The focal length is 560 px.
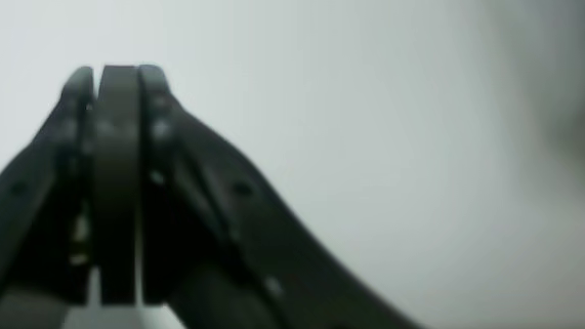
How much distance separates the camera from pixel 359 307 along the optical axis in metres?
0.066

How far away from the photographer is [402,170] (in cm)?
18.1

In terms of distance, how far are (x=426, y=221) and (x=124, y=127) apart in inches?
4.35

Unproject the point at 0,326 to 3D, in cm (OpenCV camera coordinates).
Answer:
(-3.4, 1.9, 6.1)

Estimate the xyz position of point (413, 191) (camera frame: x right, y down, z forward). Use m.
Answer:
(0.034, 0.008, 0.179)

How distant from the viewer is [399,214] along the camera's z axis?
0.574 ft

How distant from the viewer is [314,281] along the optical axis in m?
0.069

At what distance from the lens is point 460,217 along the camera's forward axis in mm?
181

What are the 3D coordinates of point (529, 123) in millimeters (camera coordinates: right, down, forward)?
(73, -14, 201)

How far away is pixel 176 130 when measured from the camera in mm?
92

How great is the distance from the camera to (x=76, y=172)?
8.6cm

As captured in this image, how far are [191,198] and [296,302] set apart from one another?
0.086 feet

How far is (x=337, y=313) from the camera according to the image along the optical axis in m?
0.065

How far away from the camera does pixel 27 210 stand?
2.82 inches
